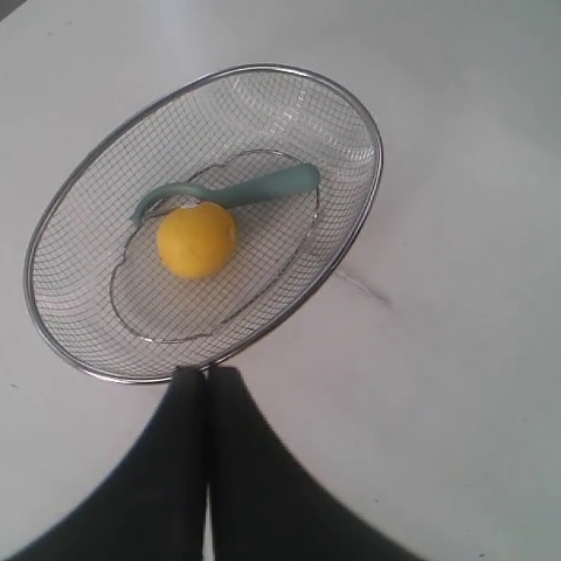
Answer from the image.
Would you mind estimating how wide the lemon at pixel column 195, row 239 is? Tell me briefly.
The lemon at pixel column 195, row 239: about 2.4 inches.
